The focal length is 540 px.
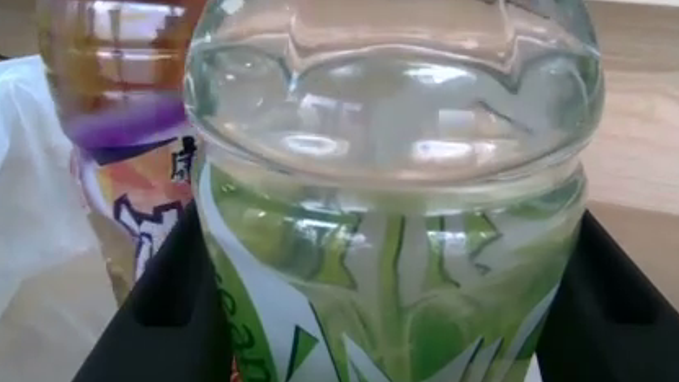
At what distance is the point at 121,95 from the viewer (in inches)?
4.87

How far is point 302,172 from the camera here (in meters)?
0.072

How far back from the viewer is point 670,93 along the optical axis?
1.209 feet

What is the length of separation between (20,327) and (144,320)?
19.8 cm

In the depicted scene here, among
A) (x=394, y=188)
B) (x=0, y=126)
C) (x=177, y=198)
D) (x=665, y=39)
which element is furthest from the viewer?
(x=665, y=39)

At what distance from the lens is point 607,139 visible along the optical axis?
396 mm

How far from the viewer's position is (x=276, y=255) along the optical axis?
7.5 cm

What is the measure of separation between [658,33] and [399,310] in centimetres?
36.9

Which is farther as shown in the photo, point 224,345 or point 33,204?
point 33,204

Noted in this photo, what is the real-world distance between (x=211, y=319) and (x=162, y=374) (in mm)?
13

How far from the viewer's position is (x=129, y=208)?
0.443 ft

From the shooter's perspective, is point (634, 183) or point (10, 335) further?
point (634, 183)

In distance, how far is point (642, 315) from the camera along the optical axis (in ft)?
0.270

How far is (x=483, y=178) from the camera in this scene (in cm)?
7.1

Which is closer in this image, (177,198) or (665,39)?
(177,198)

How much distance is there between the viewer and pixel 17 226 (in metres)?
0.233

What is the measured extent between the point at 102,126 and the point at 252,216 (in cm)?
7.0

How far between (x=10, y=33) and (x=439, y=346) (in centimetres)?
56.7

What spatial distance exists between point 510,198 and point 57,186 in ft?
0.719

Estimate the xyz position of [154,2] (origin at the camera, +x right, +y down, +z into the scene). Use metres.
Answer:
(-0.042, -0.043, 0.121)

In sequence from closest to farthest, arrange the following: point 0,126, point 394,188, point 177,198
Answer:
point 394,188 → point 177,198 → point 0,126

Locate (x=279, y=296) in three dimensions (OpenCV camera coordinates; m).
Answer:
(-0.009, 0.015, 0.078)

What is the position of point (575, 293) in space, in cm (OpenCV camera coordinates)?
(3.7, 1.6, 8.5)
